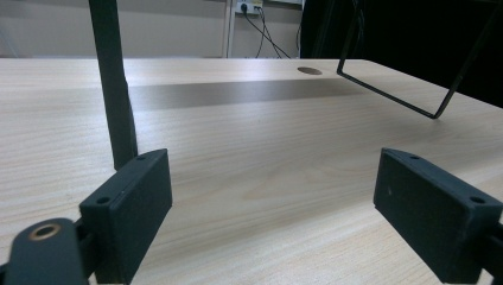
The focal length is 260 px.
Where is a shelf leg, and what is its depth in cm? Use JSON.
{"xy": [114, 89], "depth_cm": 15.5}
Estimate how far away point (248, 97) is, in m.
0.406
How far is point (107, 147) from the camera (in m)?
0.247
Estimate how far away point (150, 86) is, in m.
0.391
